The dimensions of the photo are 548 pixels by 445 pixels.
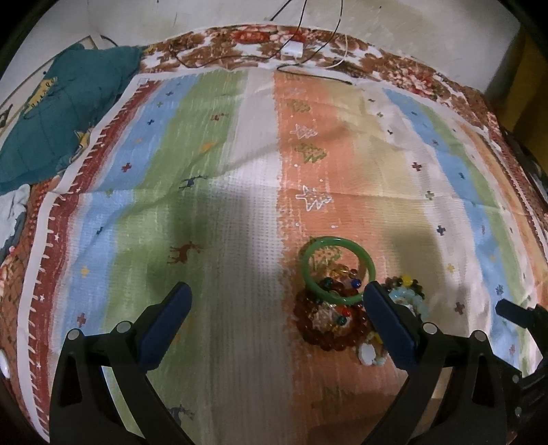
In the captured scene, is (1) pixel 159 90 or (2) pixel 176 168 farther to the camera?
(1) pixel 159 90

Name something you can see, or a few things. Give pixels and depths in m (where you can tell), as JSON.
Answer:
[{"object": "striped cloth", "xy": [240, 212], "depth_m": 0.224}, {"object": "dark red bead bracelet", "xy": [329, 329]}, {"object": "teal cushion", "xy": [58, 113]}, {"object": "green bangle", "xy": [337, 270]}]

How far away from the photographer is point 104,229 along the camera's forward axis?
0.193m

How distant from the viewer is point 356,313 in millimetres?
179

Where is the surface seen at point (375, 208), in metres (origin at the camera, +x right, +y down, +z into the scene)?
(0.122, -0.021, 0.243)

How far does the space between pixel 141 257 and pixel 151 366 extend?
0.163 metres

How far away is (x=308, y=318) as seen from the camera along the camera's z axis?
17.3cm

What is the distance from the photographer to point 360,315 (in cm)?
17.8

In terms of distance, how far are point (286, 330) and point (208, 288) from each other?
8.0 cm

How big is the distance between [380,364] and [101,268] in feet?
1.018

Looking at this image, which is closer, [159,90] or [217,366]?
[217,366]

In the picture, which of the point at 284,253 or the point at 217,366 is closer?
the point at 217,366

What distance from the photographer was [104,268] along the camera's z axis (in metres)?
0.173

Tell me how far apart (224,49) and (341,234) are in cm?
66.8

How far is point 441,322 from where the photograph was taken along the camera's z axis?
6.85 inches

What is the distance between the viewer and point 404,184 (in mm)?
270

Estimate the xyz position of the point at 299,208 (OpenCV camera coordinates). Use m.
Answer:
(0.024, -0.020, 0.235)

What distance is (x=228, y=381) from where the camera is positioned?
138mm
